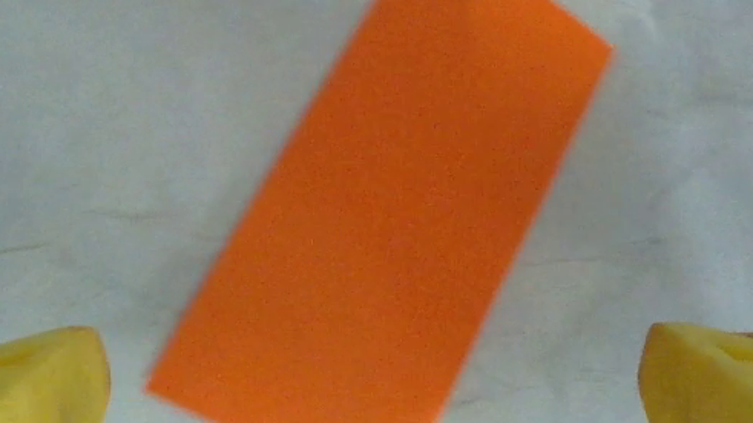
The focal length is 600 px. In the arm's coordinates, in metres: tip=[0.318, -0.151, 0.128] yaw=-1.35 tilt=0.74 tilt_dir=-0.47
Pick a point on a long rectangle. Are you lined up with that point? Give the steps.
Long rectangle: at (391, 206)
Where the gripper would land if lowered vertically: (191, 274)
Gap right in the image ≈ 0.072 m
Gap up in the image ≈ 0.020 m
Image right, in the arm's axes = (cos(yaw), sin(yaw)) = (cos(-1.35), sin(-1.35)) = (0.219, -0.976)
Image up, in the arm's axes = (-sin(yaw), cos(yaw)) = (0.976, 0.219)
Move = gap right * image right + gap up * image up = 0.072 * (0.219, -0.976) + 0.020 * (0.976, 0.219) = (0.035, -0.066) m
Target = tip + move = (0.318, -0.151) + (0.035, -0.066) = (0.353, -0.217) m
Length of the move = sqrt(0.035^2 + (-0.066)^2) = 0.075 m
Lined up (within 0.02 m)? 0.075 >= 0.02, so no
